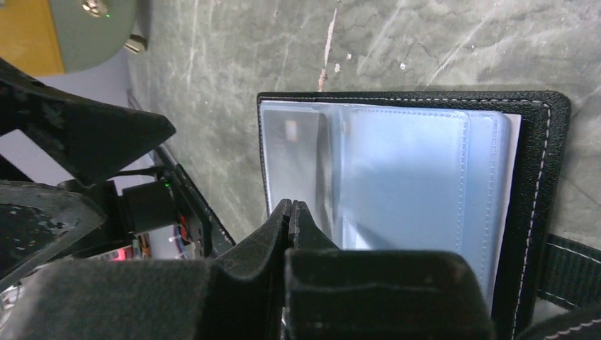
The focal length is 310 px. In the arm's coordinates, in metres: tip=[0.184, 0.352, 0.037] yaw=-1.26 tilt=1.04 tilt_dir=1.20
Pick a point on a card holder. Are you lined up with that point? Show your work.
Card holder: at (543, 106)
Where the gripper would land if lowered straight down: (325, 197)
Gap right in the picture ≈ 0.084 m
Gap up in the picture ≈ 0.054 m
Picture right, in the arm's axes = (cos(yaw), sin(yaw)) = (cos(-1.26), sin(-1.26)) = (0.306, -0.952)
Picture up, in the arm's axes = (-sin(yaw), cos(yaw)) = (0.952, 0.306)
Move = gap right × picture right + gap up × picture up = 0.084 × (0.306, -0.952) + 0.054 × (0.952, 0.306) = (0.077, -0.063) m
Goal = tip + move = (0.184, 0.352) + (0.077, -0.063) = (0.261, 0.289) m
Distance to move = √(0.077² + (-0.063)²) = 0.099 m
Lined up (within 0.02 m)? 0.099 ≥ 0.02, so no
